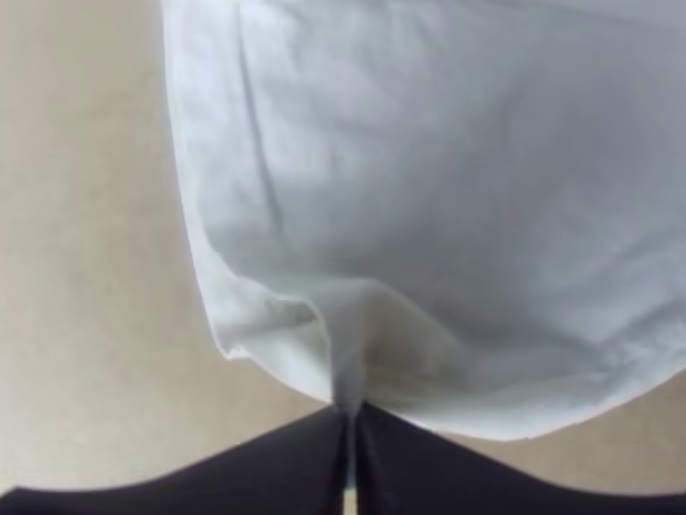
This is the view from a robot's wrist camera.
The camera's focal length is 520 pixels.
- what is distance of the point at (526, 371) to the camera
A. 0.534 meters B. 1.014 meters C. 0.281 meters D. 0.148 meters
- D. 0.148 meters
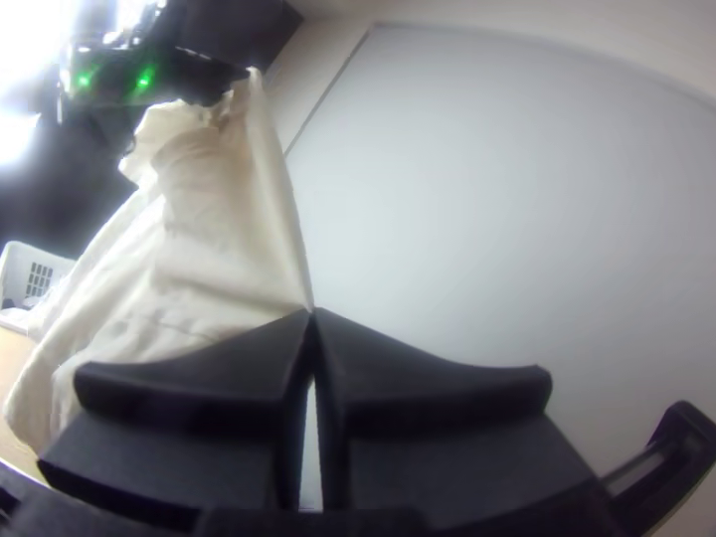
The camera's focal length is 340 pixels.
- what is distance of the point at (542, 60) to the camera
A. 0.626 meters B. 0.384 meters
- A. 0.626 meters
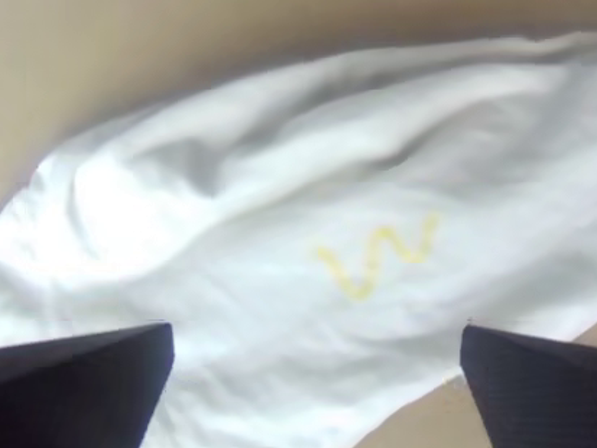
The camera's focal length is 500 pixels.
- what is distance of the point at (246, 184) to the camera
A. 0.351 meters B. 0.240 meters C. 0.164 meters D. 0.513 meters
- B. 0.240 meters
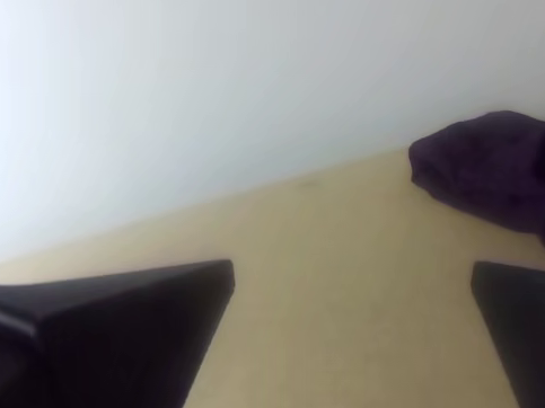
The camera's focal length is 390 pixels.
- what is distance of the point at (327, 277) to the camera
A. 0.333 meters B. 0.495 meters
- A. 0.333 meters
